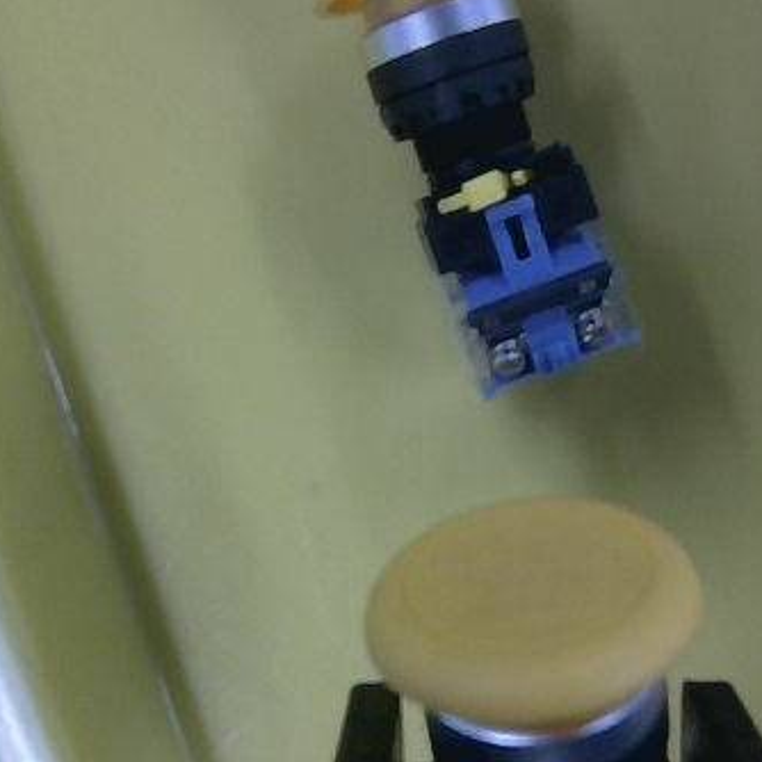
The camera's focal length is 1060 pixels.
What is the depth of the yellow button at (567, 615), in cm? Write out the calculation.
Physical span ≈ 4.3 cm
Endpoints: (368, 615), (699, 615)
Span in the image = 699 - 368 = 331 px
Distance from the camera = focal length · physical span / span in the image = 1060 · 4.3 / 331 = 13.8 cm
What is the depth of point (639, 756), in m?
0.132
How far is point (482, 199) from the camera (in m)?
0.173
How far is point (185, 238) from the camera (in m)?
0.206
